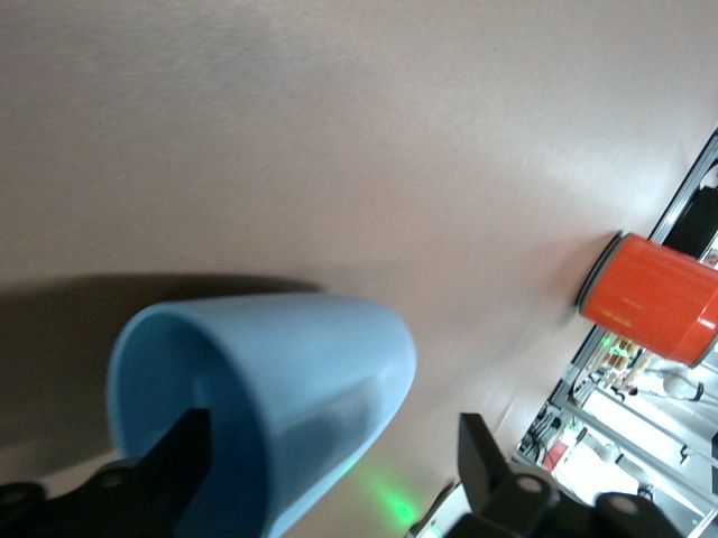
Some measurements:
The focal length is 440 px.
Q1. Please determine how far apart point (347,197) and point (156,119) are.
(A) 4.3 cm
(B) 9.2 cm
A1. (B) 9.2 cm

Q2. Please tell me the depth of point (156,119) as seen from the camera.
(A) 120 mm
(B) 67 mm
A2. (A) 120 mm

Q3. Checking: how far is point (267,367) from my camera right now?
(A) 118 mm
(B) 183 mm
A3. (A) 118 mm

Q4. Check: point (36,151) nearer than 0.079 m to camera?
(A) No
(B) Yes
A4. (A) No

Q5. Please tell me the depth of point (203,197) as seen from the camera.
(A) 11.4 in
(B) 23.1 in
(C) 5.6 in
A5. (C) 5.6 in

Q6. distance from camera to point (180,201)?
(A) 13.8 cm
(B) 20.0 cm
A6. (A) 13.8 cm

